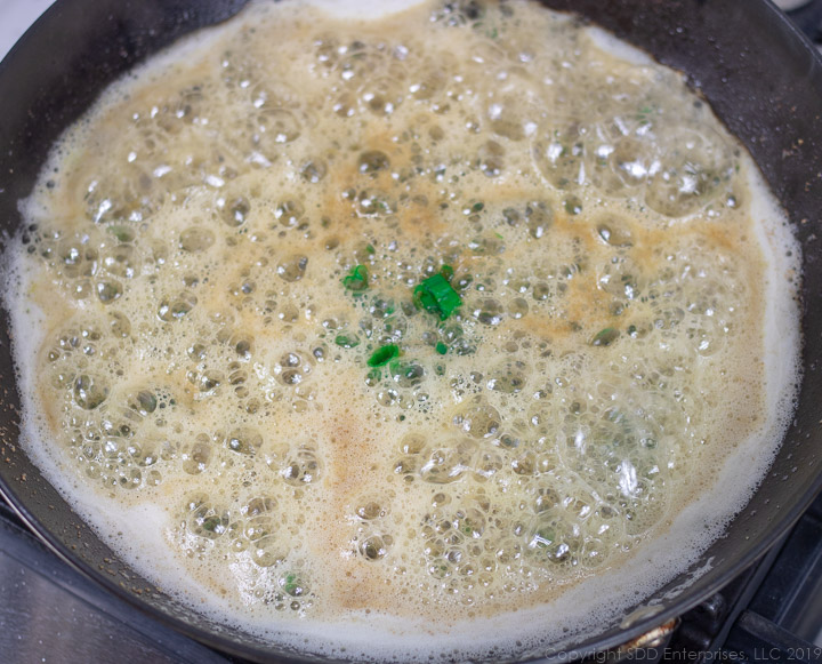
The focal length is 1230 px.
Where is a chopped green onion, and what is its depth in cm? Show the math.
Location: (436, 296)
Edges: (417, 287), (457, 306)
Span in the image = sqrt((457 - 417)**2 + (306 - 287)**2) = 44 px
Real span ~ 1.5 cm
Distance from the camera = focal length * real span / span in the image = 1230 * 1.5 / 44 = 41.9 cm
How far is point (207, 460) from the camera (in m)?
0.400
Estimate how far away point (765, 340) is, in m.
0.423
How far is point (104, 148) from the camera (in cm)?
44.4
